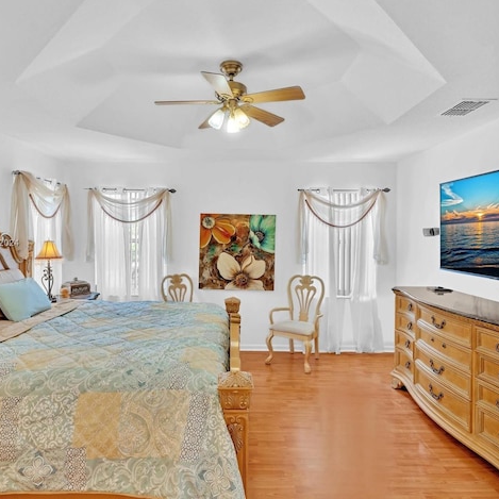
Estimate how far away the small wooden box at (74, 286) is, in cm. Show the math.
Opposite edges: (61, 288), (91, 288)
True size ≈ 36.5 cm
Size in the image = 91 - 61 = 30 px
Focal length ≈ 380 px
Distance from the camera = focal length * true size / size in the image = 380 * 36.5 / 30 = 462.3 cm
